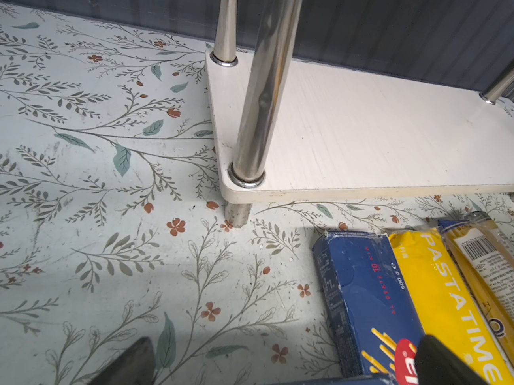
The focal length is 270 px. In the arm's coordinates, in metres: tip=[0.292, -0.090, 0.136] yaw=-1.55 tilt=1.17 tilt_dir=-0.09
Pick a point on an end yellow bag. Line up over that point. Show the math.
End yellow bag: pixel (452, 320)
Where the gripper would land: (256, 377)
Error right in the image ≈ 0.183 m
Error up in the image ≈ 0.052 m
Image right, in the arm's axes = (cos(yaw), sin(yaw)) = (cos(-1.55), sin(-1.55)) = (0.021, -1.000)
Image up, in the arm's axes = (-sin(yaw), cos(yaw)) = (1.000, 0.021)
Move = error right × image right + error up × image up = 0.183 × (0.021, -1.000) + 0.052 × (1.000, 0.021) = (0.056, -0.182) m
Goal = tip + move = (0.292, -0.090) + (0.056, -0.182) = (0.348, -0.272) m
Length of the move = √(0.056² + (-0.182)²) = 0.190 m
Lined up before the move (within 0.02 m)? 0.190 ≥ 0.02, so no
